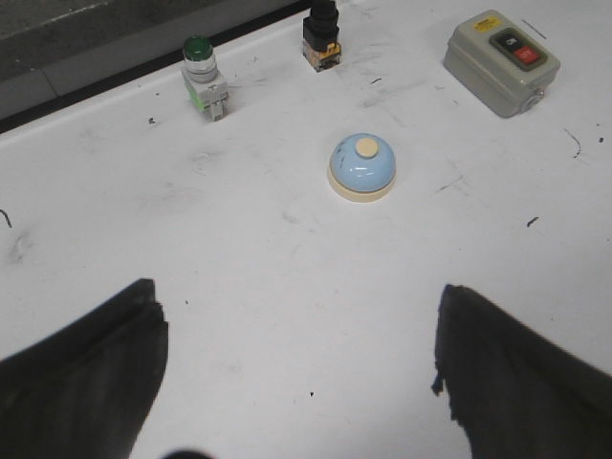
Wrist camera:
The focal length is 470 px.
1. Is pixel (11, 143) nearer than 40 in to the camera or not? True or false?
True.
2. Report the depth value at pixel (391, 423).
13.2 in.
3. Is pixel (417, 92) more than 10 in from where the picture was taken? True or false?
True.
4. Tell me the distance between the camera and pixel (57, 314).
14.4 in.
5. As seen in the photo, which lies farther from the camera: pixel (158, 354) or pixel (299, 25)?
Pixel (299, 25).
6. Pixel (563, 20) from pixel (158, 354), distance?
24.4 in.
7. Give an estimate of the distance between pixel (391, 423) and pixel (11, 143).
16.2 in.
8. Work out how far pixel (417, 92) is from pixel (299, 25).
6.2 in.
